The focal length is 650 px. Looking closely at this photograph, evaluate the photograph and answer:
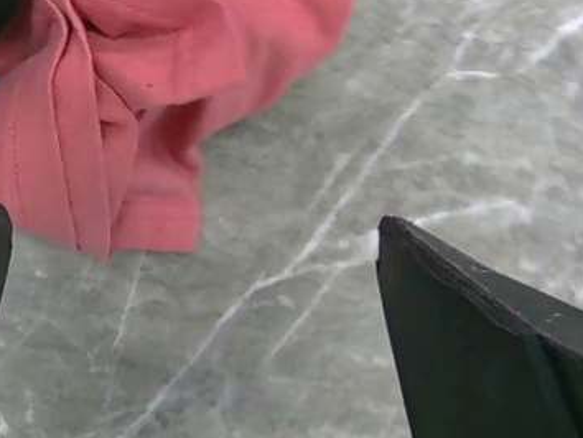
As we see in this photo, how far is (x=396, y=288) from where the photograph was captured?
0.457 feet

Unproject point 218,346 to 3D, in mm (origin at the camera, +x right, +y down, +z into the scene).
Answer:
(-35, 60, 308)

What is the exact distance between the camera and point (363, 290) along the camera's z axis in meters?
0.332

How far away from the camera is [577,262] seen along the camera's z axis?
0.377 meters

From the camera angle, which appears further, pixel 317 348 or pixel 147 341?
pixel 317 348

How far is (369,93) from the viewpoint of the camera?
1.058 feet

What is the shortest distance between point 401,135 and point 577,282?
0.136 metres

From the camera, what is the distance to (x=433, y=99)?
335 millimetres

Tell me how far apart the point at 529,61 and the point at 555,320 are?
29.3cm

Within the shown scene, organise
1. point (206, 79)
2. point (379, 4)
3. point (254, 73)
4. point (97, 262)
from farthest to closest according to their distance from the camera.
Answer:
1. point (379, 4)
2. point (97, 262)
3. point (254, 73)
4. point (206, 79)

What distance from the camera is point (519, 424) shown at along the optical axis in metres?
0.086

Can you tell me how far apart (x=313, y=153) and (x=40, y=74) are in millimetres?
159

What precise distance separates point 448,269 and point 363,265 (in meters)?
0.219

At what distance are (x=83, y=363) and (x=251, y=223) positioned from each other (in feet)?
0.325

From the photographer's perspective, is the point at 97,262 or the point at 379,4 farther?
the point at 379,4

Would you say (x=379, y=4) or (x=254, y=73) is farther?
(x=379, y=4)

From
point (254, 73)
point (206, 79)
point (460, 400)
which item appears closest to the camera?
point (460, 400)

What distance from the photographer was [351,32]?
12.42 inches

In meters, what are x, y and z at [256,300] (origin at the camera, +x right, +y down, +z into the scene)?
(-0.017, 0.038, 0.313)

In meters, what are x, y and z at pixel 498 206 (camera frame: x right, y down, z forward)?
(0.108, -0.007, 0.355)

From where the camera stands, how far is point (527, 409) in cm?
8.4

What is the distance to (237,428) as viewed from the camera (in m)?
0.317

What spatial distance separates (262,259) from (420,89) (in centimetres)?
11.8
